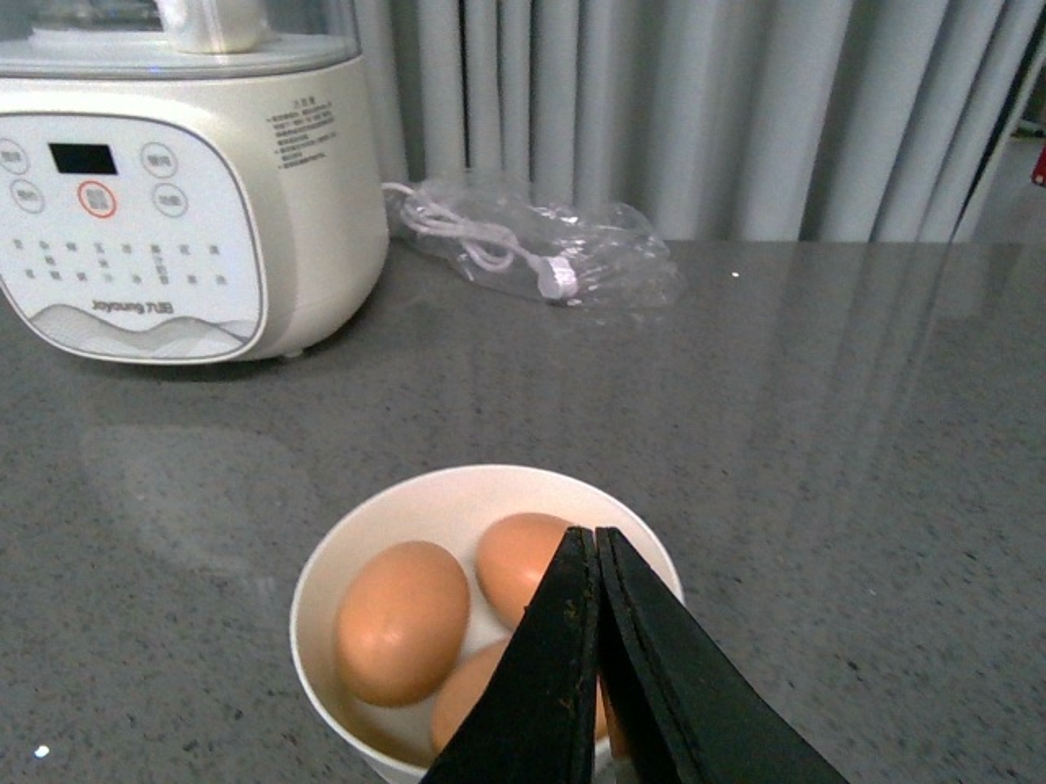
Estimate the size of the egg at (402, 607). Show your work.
Physical size ≈ 4.9 cm
Endpoints: (402, 543), (402, 704)
Size in pixels = 704 − 543 = 161 px
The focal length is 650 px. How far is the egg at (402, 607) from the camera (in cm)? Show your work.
Distance from the camera = focal length × physical size / size in pixels = 650 × 4.9 / 161 = 19.8 cm
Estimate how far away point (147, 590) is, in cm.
25.1
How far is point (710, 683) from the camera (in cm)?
6.6
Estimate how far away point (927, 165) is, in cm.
57.7
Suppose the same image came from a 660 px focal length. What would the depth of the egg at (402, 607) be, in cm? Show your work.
Distance from the camera = focal length × physical size / size in pixels = 660 × 4.9 / 161 = 20.1 cm
